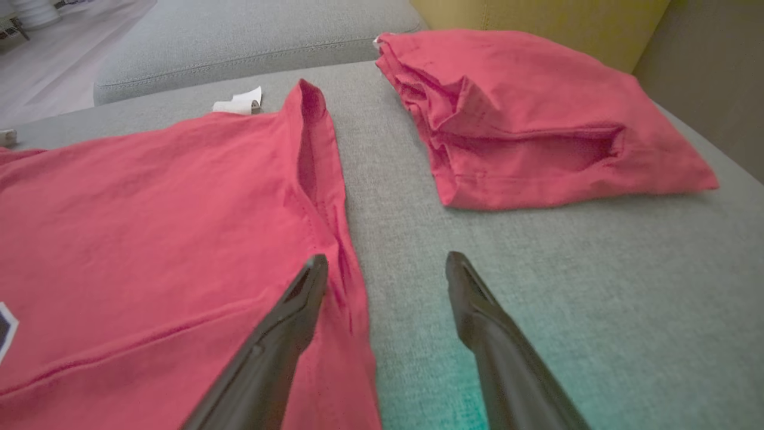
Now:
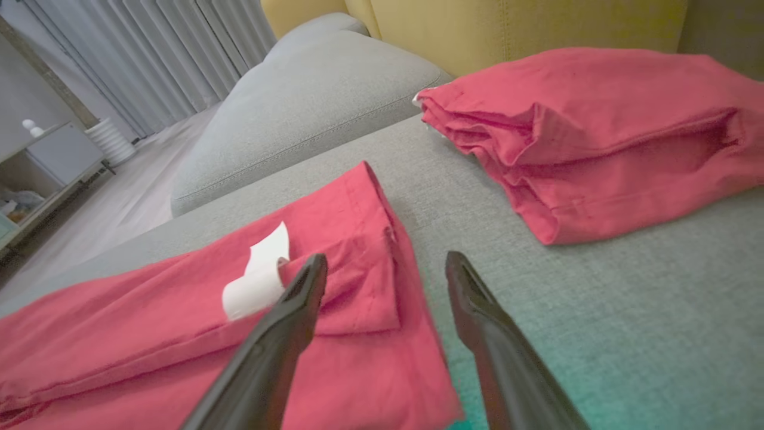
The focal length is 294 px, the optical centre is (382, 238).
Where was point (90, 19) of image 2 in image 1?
out of view
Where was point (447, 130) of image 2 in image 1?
[396, 81]
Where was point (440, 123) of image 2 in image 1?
[391, 72]
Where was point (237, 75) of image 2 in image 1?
out of view
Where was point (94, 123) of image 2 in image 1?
out of view
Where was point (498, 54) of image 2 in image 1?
[477, 21]
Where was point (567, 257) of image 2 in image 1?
[458, 219]
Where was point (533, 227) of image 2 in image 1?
[440, 189]
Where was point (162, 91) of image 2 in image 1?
out of view
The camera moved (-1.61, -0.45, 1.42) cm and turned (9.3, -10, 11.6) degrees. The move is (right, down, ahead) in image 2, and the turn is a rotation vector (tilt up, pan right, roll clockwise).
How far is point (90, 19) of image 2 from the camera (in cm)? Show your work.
Same point in image 1: out of view, so can't triangulate
Depth by eye ~ 250.7 cm
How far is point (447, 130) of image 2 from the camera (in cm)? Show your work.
Same point in image 1: (396, 81)
Lens distortion: small
With the camera's turn undone = (396, 81) rotated by (-9.3, 10, -11.6) degrees = (419, 131)
Disparity in x = 419 - 447 = -28 px
Pixels from centre = 419 - 382 = 37 px
Depth = (focal length * move right - pixels from centre * move ahead) / disparity = (294 * (-1.61) - 37 * 1.42) / (-28) = (-473.34 - 52.54) / (-28) = -525.88 / (-28) = 18.8 cm
